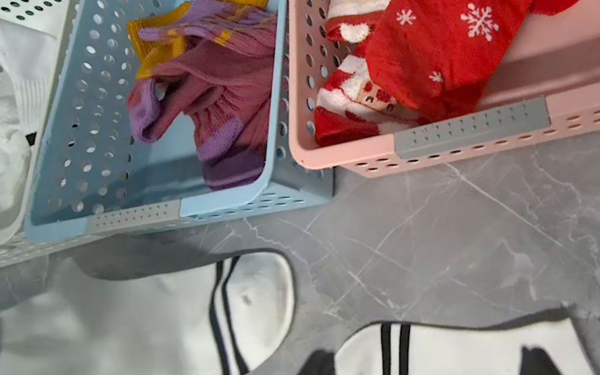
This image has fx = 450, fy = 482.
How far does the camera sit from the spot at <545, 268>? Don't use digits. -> Twenty-five centimetres.
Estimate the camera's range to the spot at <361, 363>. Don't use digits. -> Thirty-one centimetres.
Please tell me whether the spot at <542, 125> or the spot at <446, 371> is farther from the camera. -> The spot at <446, 371>.
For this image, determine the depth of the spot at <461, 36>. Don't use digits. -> Twenty-seven centimetres.
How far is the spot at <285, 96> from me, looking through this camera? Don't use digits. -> Twenty-nine centimetres.
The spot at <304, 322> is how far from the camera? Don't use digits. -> Thirty-four centimetres.
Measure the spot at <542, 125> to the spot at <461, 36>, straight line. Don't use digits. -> Nine centimetres.
